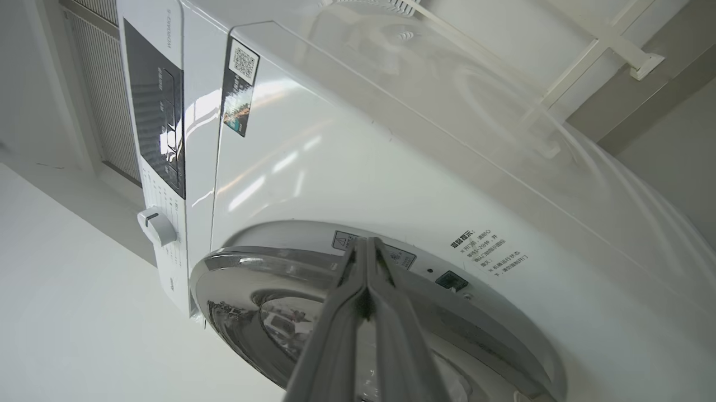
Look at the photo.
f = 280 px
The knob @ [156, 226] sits 327mm from the camera.
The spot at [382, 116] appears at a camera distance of 172mm.
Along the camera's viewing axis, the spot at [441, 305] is 168mm out.
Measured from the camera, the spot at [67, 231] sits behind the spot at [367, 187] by 925mm.
